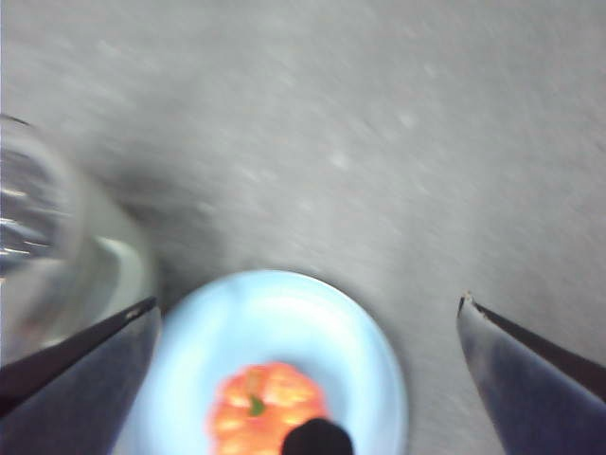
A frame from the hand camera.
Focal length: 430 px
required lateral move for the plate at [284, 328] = Left
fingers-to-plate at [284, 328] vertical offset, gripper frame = Down 0.134 m
